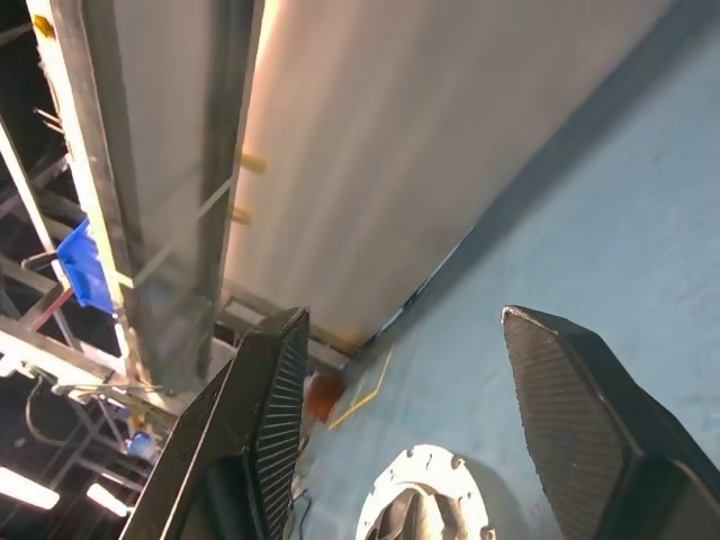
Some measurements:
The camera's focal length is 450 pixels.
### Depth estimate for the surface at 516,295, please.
~47.3 cm

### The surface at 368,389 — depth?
~94.0 cm

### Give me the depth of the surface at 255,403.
~6.8 cm

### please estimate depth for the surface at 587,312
~33.3 cm

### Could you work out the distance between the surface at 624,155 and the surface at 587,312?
~16.2 cm

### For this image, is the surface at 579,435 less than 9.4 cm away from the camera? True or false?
true

